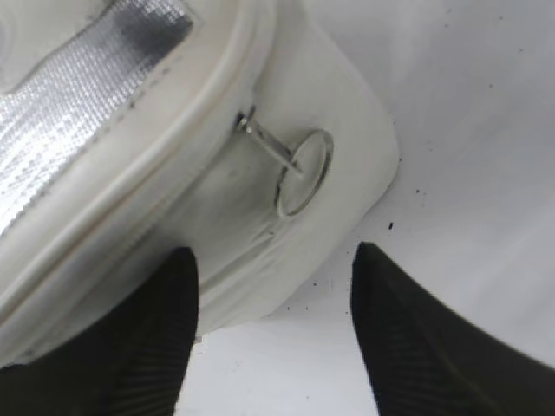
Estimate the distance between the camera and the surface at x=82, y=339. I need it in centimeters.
7.6
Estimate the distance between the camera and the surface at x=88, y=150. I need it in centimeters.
9.1
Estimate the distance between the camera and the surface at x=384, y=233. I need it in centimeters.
18.5
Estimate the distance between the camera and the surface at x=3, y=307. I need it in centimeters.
9.2
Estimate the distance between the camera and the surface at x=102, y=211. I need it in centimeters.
8.8
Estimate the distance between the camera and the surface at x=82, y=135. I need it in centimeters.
9.4
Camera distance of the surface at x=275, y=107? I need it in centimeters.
10.5
